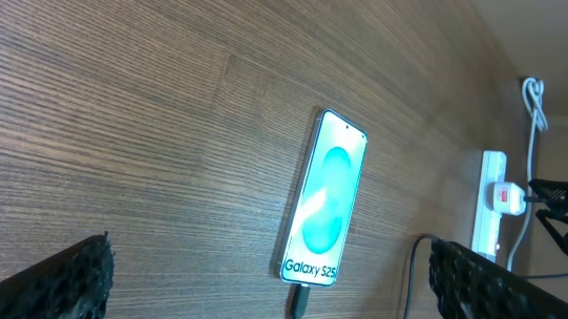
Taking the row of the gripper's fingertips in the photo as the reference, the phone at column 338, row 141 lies above it.
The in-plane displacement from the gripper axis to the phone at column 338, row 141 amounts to 5 cm right and 7 cm down.
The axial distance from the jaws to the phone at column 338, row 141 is 20 cm.
